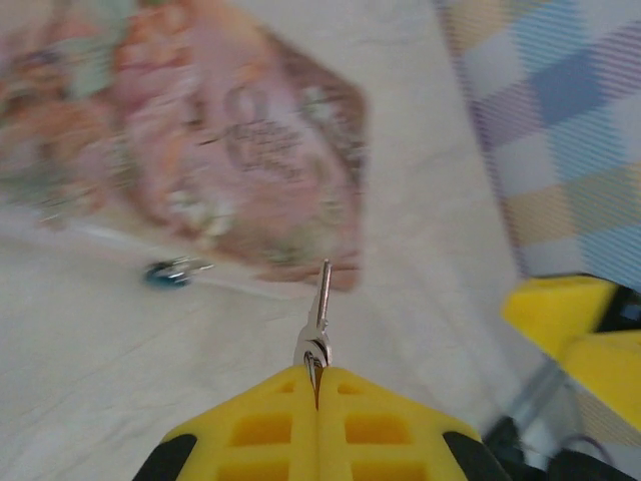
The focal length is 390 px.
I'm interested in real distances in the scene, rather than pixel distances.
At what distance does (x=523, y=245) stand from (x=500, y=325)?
0.185m

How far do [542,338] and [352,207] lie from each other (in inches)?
5.96

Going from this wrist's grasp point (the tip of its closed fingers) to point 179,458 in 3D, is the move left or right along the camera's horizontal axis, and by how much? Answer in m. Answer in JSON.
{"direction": "left", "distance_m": 0.021}

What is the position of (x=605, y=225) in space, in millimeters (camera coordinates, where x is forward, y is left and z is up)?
(581, -434, 24)

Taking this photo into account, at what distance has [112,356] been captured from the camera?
10.19 inches

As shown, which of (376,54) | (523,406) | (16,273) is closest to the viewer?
(16,273)

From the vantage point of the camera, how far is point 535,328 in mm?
221

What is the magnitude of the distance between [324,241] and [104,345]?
0.530 feet

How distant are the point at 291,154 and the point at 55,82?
0.141 metres

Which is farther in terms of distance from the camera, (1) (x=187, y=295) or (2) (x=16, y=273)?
(1) (x=187, y=295)

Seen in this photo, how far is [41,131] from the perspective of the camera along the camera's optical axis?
0.184 meters

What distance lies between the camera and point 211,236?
8.95 inches

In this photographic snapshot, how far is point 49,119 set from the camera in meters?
0.186

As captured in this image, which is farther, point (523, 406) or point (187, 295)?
point (523, 406)

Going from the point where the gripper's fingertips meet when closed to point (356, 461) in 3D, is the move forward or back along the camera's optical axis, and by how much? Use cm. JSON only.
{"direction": "back", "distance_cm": 3.6}

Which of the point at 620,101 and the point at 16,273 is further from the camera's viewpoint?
the point at 620,101

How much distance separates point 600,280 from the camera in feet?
0.752

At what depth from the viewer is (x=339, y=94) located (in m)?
0.317

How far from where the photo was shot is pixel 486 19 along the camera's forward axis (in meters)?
0.640

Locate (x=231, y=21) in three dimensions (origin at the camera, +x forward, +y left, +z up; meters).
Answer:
(0.265, 0.056, 0.150)

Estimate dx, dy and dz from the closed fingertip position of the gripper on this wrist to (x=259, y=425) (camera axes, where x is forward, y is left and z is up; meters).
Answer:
(-0.022, 0.011, 0.002)

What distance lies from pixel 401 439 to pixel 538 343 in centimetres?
19.1

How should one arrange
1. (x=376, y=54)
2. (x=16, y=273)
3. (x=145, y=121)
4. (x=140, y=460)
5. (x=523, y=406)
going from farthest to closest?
(x=523, y=406)
(x=376, y=54)
(x=140, y=460)
(x=16, y=273)
(x=145, y=121)

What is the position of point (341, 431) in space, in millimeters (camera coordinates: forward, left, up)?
(64, -4, -31)

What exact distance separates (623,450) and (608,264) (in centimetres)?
30.8

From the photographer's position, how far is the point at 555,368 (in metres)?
0.641

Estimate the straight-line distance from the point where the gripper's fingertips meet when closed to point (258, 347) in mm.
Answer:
242
